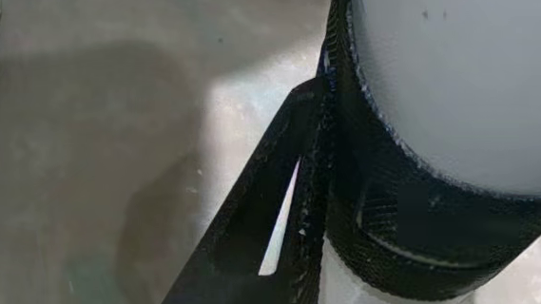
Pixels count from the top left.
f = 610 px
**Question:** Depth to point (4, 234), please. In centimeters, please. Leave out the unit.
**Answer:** 26.9

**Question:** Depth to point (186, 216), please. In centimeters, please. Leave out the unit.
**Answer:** 27.4

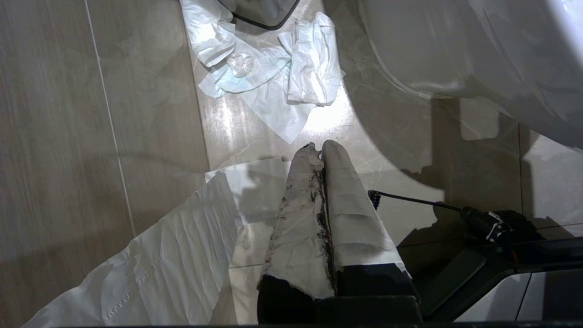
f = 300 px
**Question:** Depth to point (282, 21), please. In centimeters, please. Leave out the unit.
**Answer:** 57.5

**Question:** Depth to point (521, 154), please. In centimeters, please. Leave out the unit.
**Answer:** 60.8

